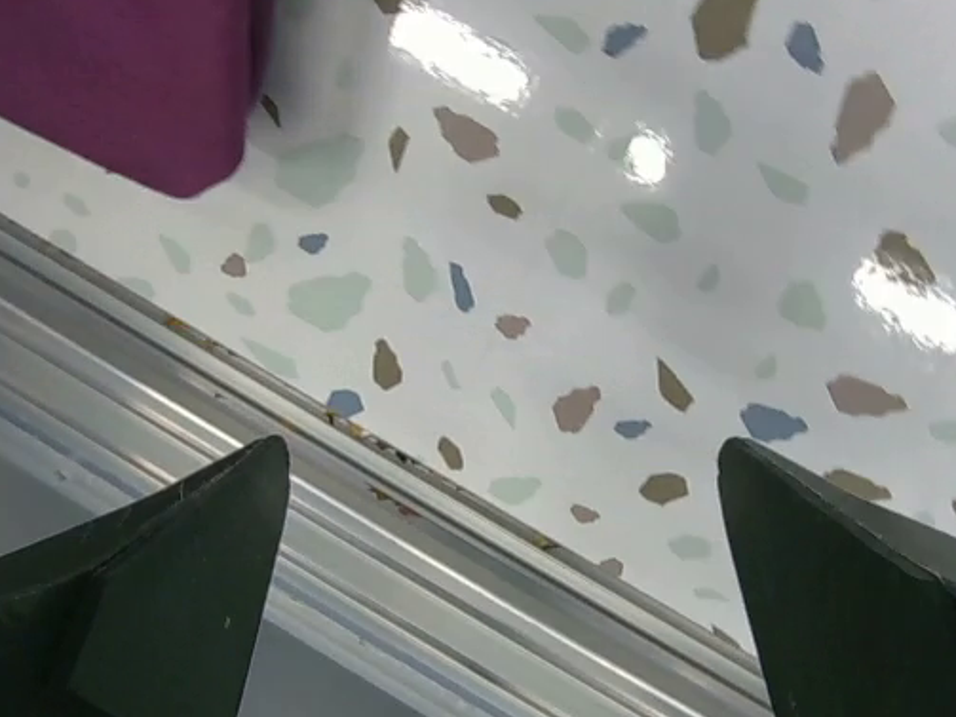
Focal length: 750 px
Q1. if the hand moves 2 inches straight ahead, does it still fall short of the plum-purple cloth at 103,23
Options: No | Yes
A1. Yes

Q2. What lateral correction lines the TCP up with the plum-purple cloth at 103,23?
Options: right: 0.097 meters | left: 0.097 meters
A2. left: 0.097 meters

